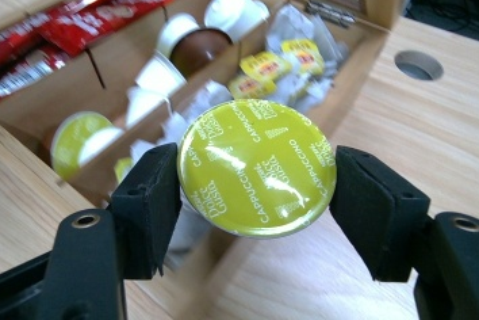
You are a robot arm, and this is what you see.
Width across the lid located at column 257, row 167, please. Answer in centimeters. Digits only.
4.6

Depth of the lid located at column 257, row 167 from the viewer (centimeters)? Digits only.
8.3

